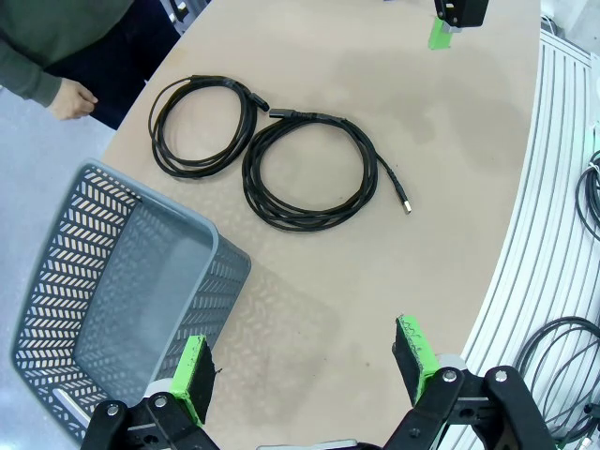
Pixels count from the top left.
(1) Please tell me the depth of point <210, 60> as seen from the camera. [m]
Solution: Maybe 0.482m.
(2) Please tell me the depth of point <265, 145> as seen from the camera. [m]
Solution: Maybe 0.432m.
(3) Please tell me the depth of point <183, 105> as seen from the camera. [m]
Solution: Maybe 0.476m.
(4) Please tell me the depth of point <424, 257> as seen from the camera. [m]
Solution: Maybe 0.383m.
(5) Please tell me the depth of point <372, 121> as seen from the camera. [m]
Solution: Maybe 0.429m.
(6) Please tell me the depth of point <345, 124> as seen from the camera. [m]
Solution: Maybe 0.417m.
